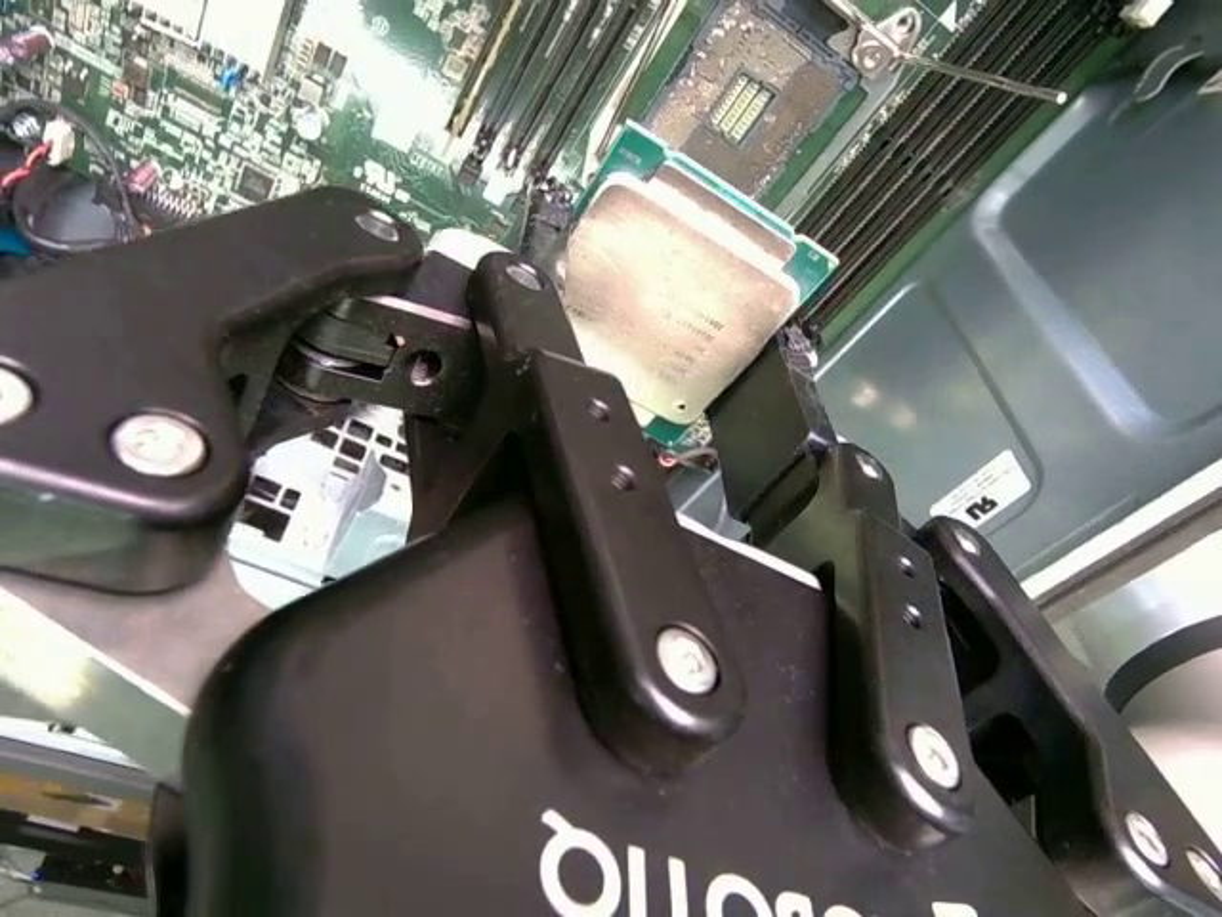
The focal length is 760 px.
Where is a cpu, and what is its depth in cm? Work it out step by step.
Location: (692, 287)
Opposite edges: (581, 201), (754, 356)
Apparent size = √((754 − 581)² + (356 − 201)²) = 232 px
Physical size ≈ 4.6 cm
Distance from the camera = focal length × physical size / apparent size = 760 × 4.6 / 232 = 15.1 cm
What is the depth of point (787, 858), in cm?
6.7
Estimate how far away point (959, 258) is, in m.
0.267
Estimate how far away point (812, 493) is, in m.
0.128
